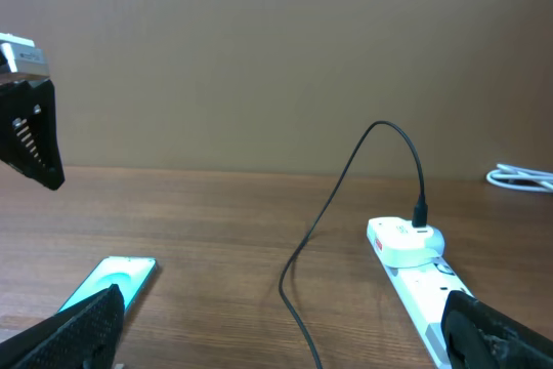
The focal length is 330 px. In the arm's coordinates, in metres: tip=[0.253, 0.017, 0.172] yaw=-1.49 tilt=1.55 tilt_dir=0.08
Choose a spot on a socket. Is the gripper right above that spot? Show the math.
Socket: pixel (421, 277)
Spot straight below the gripper: below the image
Gap right in the image ~ 0.141 m
Gap up in the image ~ 0.197 m
Image right, in the arm's axes = (cos(yaw), sin(yaw)) = (cos(-1.49), sin(-1.49)) = (0.081, -0.997)
Image up, in the arm's axes = (-sin(yaw), cos(yaw)) = (0.997, 0.081)
Move = gap right * image right + gap up * image up = 0.141 * (0.081, -0.997) + 0.197 * (0.997, 0.081) = (0.208, -0.125) m
Goal = tip + move = (0.253, 0.017) + (0.208, -0.125) = (0.461, -0.108) m
Distance to move = sqrt(0.208**2 + (-0.125)**2) = 0.243 m
Lined up (within 0.02 m)? 0.243 >= 0.02, so no
